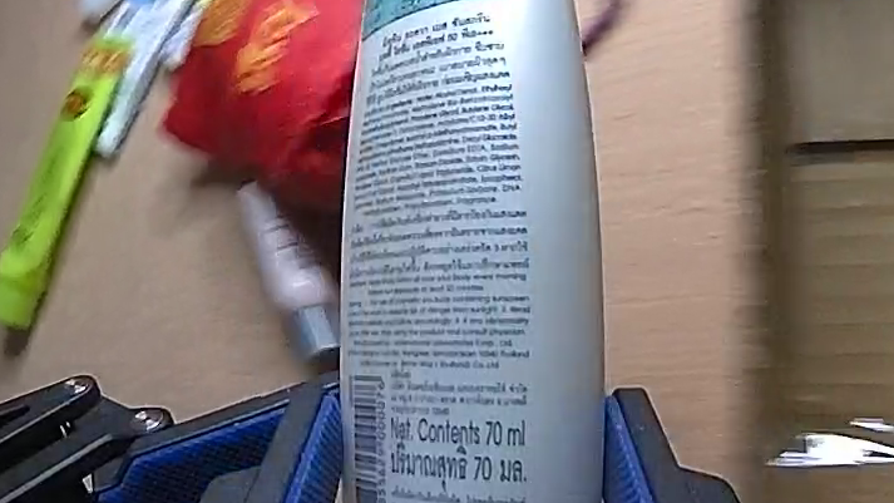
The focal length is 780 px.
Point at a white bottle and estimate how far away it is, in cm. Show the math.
Pixel: (472, 207)
Endpoints: (344, 316), (601, 316)
Apparent size = 601 − 344 = 257 px
Physical size ≈ 3.9 cm
Distance from the camera = focal length × physical size / apparent size = 780 × 3.9 / 257 = 11.8 cm
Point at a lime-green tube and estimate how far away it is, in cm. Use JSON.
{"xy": [25, 259], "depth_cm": 33.2}
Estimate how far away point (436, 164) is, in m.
0.113
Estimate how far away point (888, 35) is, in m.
0.200
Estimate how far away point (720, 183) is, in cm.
21.8
